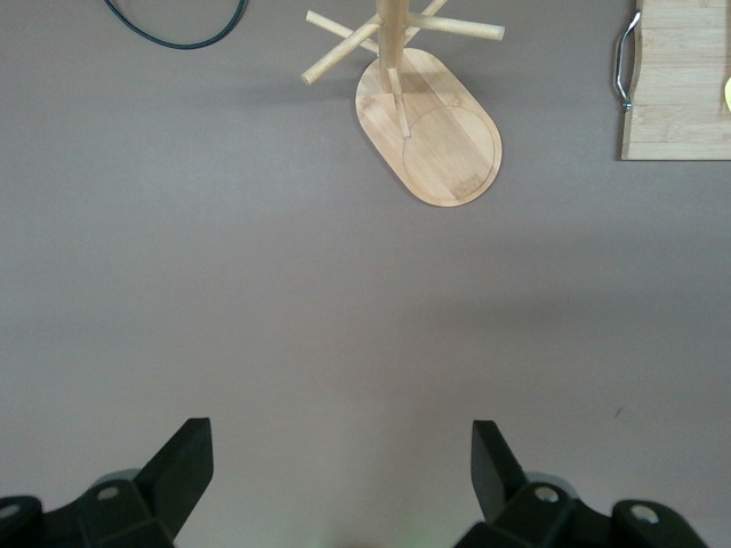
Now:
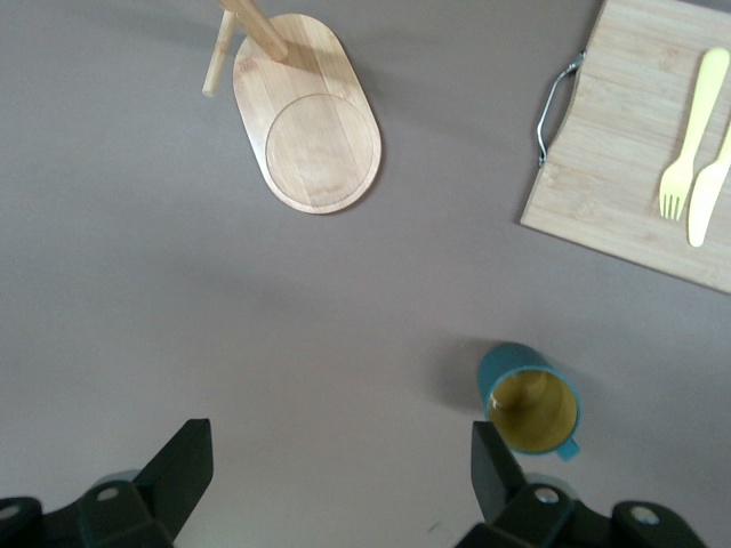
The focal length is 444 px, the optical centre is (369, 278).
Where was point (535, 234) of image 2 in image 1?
[637, 164]
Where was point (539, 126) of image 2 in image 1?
[618, 80]
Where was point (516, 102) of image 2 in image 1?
[592, 66]
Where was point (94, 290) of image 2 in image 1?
[284, 331]
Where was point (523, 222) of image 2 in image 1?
[625, 157]
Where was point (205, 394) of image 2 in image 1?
[406, 381]
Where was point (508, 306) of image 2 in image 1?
[630, 225]
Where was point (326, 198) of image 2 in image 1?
[466, 189]
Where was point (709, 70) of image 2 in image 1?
out of view
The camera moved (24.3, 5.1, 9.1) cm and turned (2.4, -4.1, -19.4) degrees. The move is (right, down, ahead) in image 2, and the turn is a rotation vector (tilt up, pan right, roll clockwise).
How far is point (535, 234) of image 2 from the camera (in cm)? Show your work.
Match in image 1: (637, 164)
Lens distortion: small
Without the rotation = (637, 164) rotated by (-2.4, 4.1, 19.4) degrees = (701, 283)
Disparity in x = 701 − 535 = 166 px
Pixels from centre = 701 − 369 = 332 px
Depth = (focal length × move right − pixels from centre × move ahead) / disparity = (444 × 24.3 − 332 × 9.1) / 166 = (10789.2 − 3021.2) / 166 = 7768 / 166 = 46.8 cm
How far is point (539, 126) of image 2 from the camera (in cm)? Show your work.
Match in image 1: (618, 80)
Lens distortion: small
Without the rotation = (618, 80) rotated by (-2.4, 4.1, 19.4) degrees = (709, 194)
Disparity in x = 709 − 539 = 170 px
Pixels from centre = 709 − 369 = 340 px
Depth = (focal length × move right − pixels from centre × move ahead) / disparity = (444 × 24.3 − 340 × 9.1) / 170 = (10789.2 − 3094) / 170 = 7695.2 / 170 = 45.3 cm
